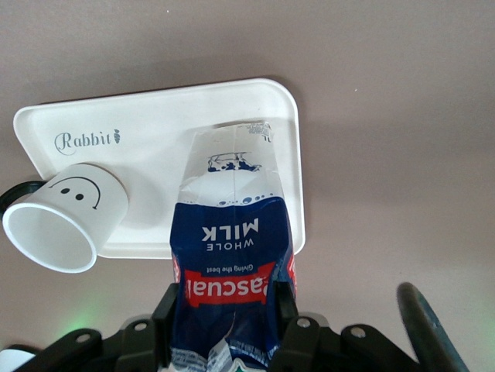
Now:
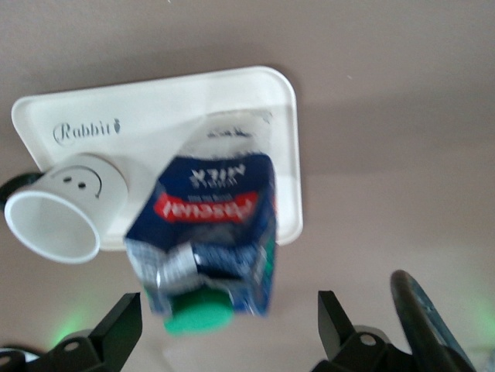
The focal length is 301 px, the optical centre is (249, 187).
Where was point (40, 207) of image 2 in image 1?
[38, 218]
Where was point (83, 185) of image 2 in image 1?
[81, 197]
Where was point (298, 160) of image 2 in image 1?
[301, 174]
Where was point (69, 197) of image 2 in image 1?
[66, 209]
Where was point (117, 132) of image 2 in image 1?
[118, 142]
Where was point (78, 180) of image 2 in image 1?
[76, 191]
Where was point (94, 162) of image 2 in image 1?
[94, 172]
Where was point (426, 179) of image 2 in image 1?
[436, 196]
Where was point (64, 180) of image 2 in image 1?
[62, 192]
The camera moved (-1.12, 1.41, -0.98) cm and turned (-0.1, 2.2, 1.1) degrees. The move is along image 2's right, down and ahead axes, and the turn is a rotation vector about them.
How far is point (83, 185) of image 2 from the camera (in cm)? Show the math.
In image 1: (81, 197)
Lens distortion: small
With the camera's turn undone = (81, 197) rotated by (0.1, -2.2, -1.1) degrees = (66, 200)
Disparity in x = 66 − 83 = -17 px
Pixels from centre = 66 − 249 = -183 px
Depth = (focal length × move right − pixels from centre × move ahead) / disparity = (301 × (-1.12) − (-183) × (-0.98)) / (-17) = (-337.12 − 179.34) / (-17) = -516.46 / (-17) = 30.4 cm
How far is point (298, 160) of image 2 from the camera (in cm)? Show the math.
In image 1: (301, 174)
Lens distortion: small
With the camera's turn undone = (301, 174) rotated by (0.1, -2.2, -1.1) degrees = (289, 173)
Disparity in y = 173 − 160 = 13 px
Pixels from centre = 173 − 187 = -14 px
Depth = (focal length × move down − pixels from centre × move ahead) / disparity = (301 × 1.41 − (-14) × (-0.98)) / 13 = (424.41 − 13.72) / 13 = 410.69 / 13 = 31.6 cm
